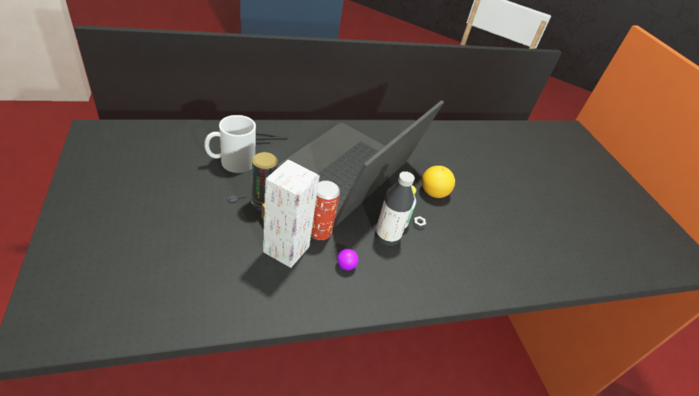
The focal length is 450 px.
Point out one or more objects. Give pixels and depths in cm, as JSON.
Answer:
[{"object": "mug", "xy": [235, 146], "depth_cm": 103.3}, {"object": "can", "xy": [325, 209], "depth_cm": 90.6}, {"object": "bottle", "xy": [396, 210], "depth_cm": 92.2}, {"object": "ball", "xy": [347, 259], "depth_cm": 90.2}]

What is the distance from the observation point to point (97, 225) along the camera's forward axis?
0.912 m

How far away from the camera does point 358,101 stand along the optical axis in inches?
62.48

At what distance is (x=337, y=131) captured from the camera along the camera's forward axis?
1256mm

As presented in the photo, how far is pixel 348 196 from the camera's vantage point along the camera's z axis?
3.034 ft

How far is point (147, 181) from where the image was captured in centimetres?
102.3

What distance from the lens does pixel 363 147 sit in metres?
1.221

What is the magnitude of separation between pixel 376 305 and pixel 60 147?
216.0 centimetres

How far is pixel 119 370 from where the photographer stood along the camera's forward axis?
61.63 inches

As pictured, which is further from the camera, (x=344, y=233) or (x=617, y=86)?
(x=617, y=86)

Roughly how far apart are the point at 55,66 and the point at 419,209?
2.341 meters

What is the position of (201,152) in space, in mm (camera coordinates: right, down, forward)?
(-372, -115, 1123)

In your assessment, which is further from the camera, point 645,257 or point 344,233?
point 645,257

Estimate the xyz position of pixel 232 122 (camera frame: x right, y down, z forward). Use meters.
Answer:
(-0.283, -0.182, 1.074)

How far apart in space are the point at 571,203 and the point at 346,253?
2.247 feet

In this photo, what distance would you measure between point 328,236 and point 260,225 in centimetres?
15.1

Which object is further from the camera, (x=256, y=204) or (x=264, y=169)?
(x=256, y=204)

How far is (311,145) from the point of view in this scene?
119.2 cm
